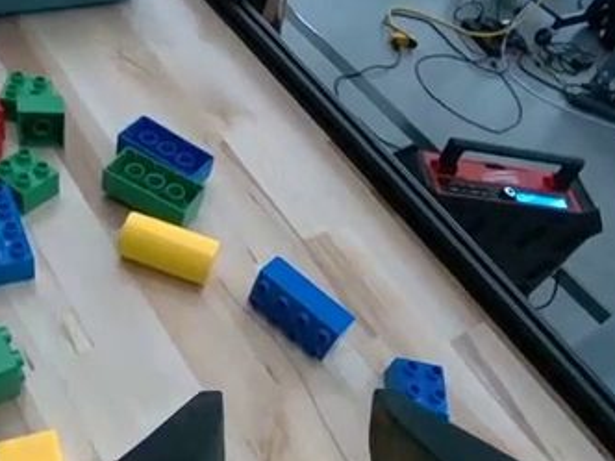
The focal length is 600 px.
Prompt: With respect to the blue block @ x=299, y=310, is the yellow block @ x=173, y=249 on the right or the left as seen in the photo?
Response: Left.

Prompt: Is 16 in of forward travel enough to carry the fingertips beyond the point where they line up with the blue block @ x=299, y=310?
Response: Yes.

